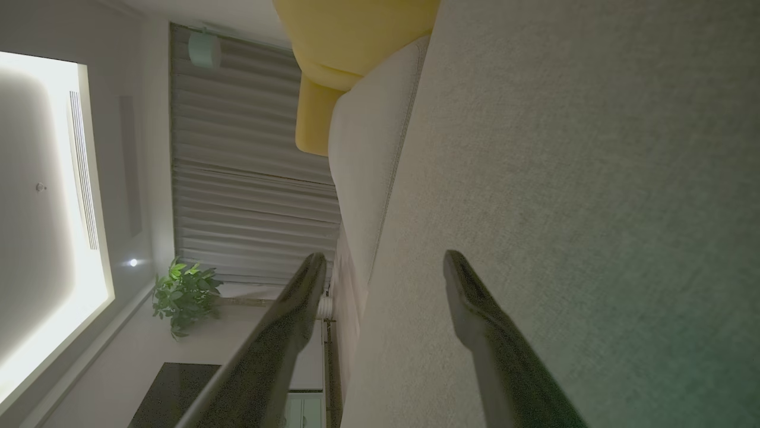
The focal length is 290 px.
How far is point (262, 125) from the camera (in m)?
3.372
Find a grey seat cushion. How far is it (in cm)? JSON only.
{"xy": [394, 90], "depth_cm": 56.8}
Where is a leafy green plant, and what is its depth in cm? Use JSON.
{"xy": [186, 293], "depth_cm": 308.1}
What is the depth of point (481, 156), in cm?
18.7
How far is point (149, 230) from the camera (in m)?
3.598
